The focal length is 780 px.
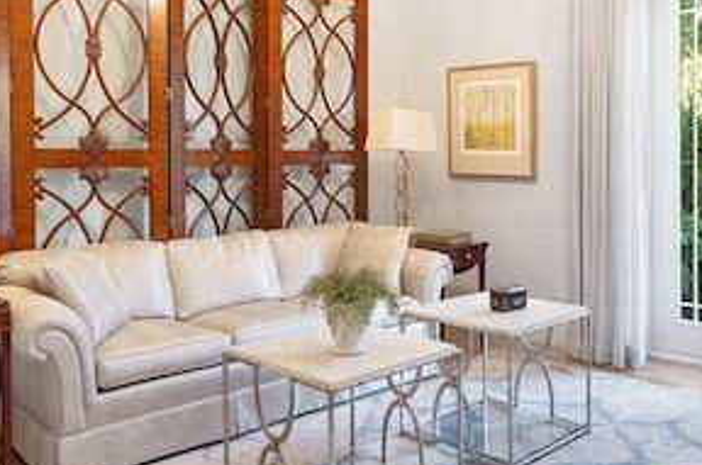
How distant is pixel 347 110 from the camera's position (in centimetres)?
543

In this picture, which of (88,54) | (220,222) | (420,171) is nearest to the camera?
(88,54)

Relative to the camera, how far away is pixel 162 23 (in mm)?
4228

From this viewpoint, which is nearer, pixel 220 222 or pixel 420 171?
pixel 220 222

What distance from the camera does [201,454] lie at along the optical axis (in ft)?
11.3

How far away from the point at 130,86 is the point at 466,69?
7.48 feet

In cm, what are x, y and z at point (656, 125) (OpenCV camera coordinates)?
(185, -65, 450)

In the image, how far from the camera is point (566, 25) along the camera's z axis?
4726 mm

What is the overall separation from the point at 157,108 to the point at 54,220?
2.56ft

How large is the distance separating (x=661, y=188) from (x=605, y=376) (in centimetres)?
117

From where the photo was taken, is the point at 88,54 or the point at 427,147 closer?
the point at 88,54

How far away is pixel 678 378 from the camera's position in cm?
425

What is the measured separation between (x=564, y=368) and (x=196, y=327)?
6.93 feet

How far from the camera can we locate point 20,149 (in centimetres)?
384

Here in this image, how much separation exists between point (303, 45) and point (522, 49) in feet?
4.86

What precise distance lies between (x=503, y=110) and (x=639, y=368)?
1.87 m

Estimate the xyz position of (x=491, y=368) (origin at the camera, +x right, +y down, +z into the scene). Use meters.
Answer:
(0.83, 0.79, 4.59)

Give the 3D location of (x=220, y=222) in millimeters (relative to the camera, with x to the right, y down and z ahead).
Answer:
(-787, -74, 4865)

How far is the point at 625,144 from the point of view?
14.3 feet

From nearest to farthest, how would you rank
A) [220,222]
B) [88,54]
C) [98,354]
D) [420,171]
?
[98,354] < [88,54] < [220,222] < [420,171]

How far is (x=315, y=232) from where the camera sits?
15.7 ft

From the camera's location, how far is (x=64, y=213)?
4.21 metres

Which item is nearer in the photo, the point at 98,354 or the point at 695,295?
the point at 98,354
